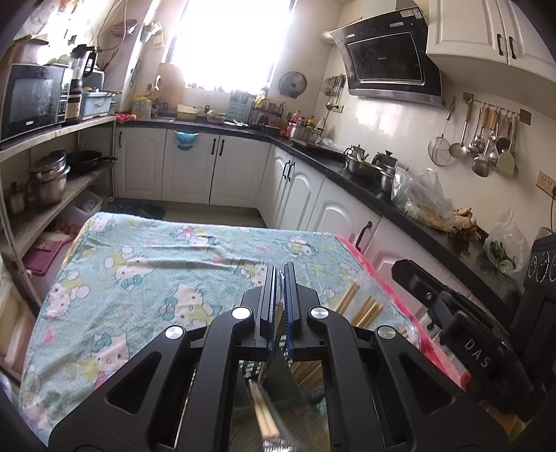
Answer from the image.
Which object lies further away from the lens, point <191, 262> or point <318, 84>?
point <318, 84>
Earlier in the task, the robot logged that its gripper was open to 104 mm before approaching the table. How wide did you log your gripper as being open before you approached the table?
I logged my gripper as open to 104 mm.
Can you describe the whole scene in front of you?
I see a bright kitchen with pale walls, white cabinets and a dark countertop running along the back and right side. A table with a light blue patterned cloth is in the middle, shelves of pots stand on the left, and utensils hang from a rail on the right. My black gripper is in the foreground, near a dark holder with wooden-handled items.
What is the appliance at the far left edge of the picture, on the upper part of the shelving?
It is a microwave with a dark front.
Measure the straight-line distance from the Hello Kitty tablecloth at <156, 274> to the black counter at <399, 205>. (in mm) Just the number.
668
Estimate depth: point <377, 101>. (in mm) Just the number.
1288
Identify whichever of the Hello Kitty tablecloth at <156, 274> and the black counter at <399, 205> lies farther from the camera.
black counter
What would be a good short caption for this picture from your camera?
A robot gripper reaches over a cloth-covered table in a sunlit kitchen.
